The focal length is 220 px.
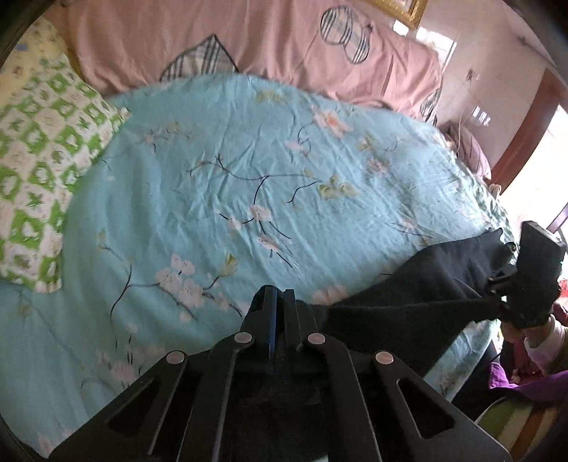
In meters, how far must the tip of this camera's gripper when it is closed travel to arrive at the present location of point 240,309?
0.09

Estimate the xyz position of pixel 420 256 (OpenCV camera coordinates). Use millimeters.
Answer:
(203, 25, 267)

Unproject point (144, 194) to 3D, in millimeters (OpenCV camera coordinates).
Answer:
(-171, -57, 236)

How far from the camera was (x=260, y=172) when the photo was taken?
0.999 ft

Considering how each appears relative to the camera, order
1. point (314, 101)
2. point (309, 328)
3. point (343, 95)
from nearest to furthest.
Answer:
1. point (309, 328)
2. point (314, 101)
3. point (343, 95)

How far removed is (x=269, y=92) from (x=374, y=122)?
0.31m

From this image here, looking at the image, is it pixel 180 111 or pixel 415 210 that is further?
pixel 415 210

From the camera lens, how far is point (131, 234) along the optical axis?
0.672 ft

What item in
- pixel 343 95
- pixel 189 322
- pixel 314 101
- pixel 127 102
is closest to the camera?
pixel 189 322

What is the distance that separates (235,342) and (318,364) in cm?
3.2

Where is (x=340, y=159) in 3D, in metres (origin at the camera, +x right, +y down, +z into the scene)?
(0.117, -0.152, 0.389)

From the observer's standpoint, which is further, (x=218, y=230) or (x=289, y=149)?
(x=289, y=149)

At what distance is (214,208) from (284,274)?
4.50 inches

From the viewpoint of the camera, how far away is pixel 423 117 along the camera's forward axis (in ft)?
2.31

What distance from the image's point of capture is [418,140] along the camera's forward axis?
55.9cm

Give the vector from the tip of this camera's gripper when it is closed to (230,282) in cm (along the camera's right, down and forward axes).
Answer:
(-4.8, 0.9, 8.2)

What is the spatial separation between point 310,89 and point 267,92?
150mm

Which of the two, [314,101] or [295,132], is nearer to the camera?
[295,132]

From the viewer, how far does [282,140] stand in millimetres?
364

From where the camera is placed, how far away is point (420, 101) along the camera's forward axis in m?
0.64

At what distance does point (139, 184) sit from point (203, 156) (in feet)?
0.34

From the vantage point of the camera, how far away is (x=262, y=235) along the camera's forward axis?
0.25 m

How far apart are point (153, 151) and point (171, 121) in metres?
0.09

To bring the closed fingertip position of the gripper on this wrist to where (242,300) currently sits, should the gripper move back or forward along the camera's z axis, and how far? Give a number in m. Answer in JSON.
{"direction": "forward", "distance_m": 0.075}

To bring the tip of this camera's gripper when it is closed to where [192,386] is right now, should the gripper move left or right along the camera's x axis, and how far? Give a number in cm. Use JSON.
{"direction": "left", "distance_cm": 3.0}

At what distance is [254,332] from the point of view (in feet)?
0.28

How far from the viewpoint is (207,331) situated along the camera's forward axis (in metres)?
0.18
